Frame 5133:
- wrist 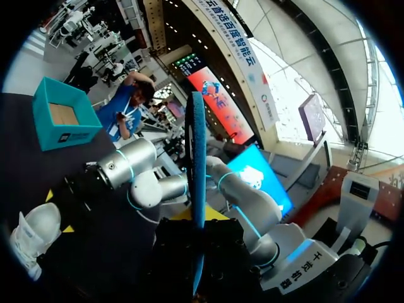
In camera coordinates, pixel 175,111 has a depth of 702 centimeters.
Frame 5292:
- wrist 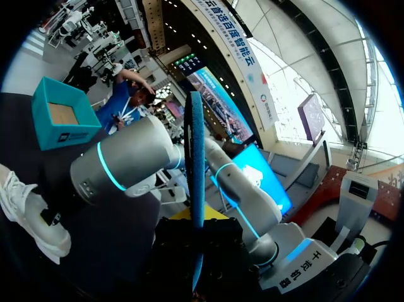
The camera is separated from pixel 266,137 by 748 centimeters.
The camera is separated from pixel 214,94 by 723 centimeters.
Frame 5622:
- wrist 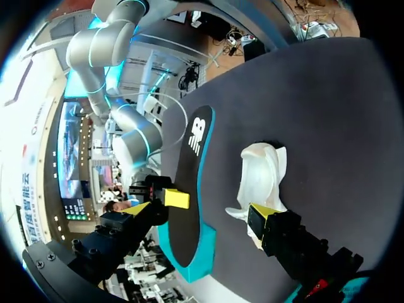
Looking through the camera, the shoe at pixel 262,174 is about 31 centimeters away.
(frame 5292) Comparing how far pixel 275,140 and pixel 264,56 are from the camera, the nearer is pixel 264,56.
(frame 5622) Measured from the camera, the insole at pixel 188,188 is 18 centimeters away.
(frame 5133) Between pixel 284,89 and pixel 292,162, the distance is 478 centimeters.
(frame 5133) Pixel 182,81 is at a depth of 712 centimeters.
